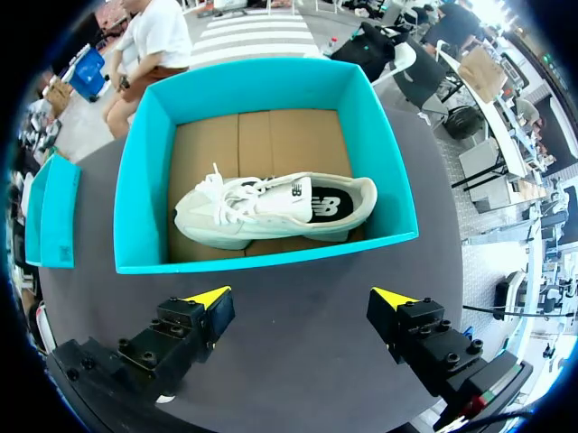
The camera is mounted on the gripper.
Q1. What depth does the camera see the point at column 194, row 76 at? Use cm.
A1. Somewhere near 20.2 centimeters.

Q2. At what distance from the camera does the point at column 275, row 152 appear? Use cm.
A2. 33.0 centimeters or so.

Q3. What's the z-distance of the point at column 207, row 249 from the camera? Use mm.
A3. 287 millimeters or so.

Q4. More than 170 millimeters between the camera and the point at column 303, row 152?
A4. Yes

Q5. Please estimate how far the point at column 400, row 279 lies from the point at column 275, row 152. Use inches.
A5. Roughly 13.6 inches in a straight line.

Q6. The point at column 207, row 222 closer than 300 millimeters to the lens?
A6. Yes

